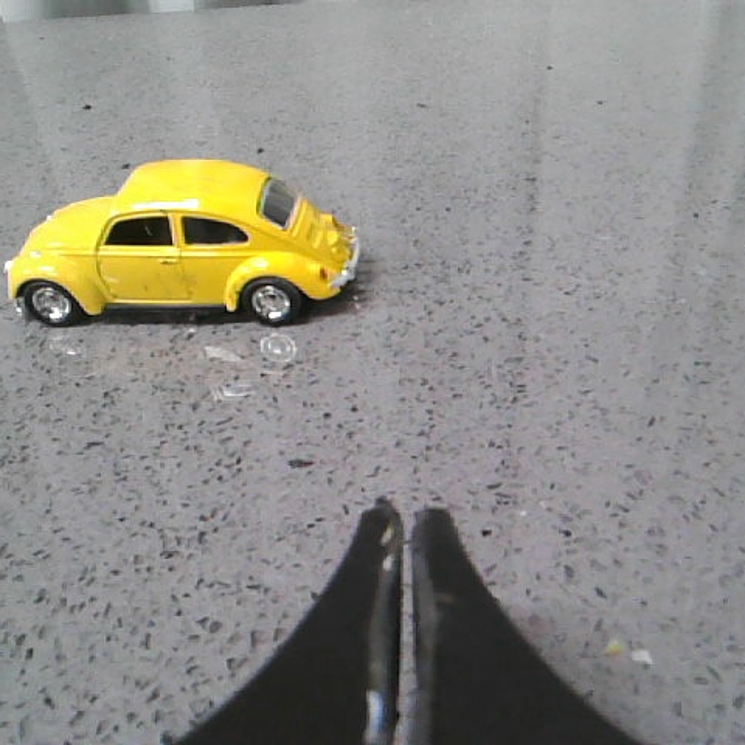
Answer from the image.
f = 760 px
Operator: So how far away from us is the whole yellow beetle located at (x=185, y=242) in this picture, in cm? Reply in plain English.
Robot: From the lens, the whole yellow beetle located at (x=185, y=242) is about 22.8cm away.
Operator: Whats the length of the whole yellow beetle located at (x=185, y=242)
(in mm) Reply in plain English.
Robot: Judging from the image, the whole yellow beetle located at (x=185, y=242) is about 106mm long.
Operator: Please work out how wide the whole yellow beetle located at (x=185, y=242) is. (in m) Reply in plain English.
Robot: The physical width of the whole yellow beetle located at (x=185, y=242) comes out to 0.047m.
